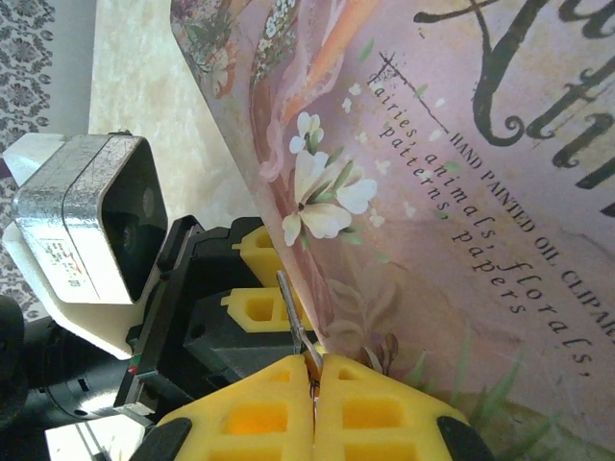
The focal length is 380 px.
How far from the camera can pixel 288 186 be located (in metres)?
0.107

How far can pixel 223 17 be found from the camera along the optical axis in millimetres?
130

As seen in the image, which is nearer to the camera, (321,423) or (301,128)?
(321,423)

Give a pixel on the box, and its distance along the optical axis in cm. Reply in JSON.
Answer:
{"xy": [461, 192], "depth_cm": 7.0}

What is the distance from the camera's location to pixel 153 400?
0.127m

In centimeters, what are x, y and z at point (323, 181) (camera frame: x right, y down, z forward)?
(0.4, -1.3, 9.6)

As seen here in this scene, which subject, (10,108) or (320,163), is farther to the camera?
(10,108)

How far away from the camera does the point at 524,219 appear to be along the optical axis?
6.3 centimetres

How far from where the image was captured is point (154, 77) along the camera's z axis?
371mm

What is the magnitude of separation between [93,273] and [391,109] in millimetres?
91

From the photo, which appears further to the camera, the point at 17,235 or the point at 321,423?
the point at 17,235

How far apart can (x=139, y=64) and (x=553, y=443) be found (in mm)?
453

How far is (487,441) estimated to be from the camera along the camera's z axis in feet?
0.220

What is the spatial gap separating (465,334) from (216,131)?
0.260m

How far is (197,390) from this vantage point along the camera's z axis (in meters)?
0.130

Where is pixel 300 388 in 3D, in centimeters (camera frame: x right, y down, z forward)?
(-0.1, 3.0, 7.3)

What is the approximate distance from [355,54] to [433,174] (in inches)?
1.47

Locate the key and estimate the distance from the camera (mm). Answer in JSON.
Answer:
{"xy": [293, 312], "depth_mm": 104}

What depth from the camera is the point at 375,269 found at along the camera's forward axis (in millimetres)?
85
